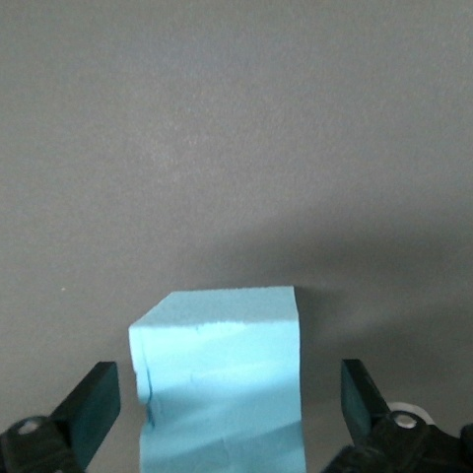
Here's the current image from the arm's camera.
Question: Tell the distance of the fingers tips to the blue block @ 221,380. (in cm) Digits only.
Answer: 4.2

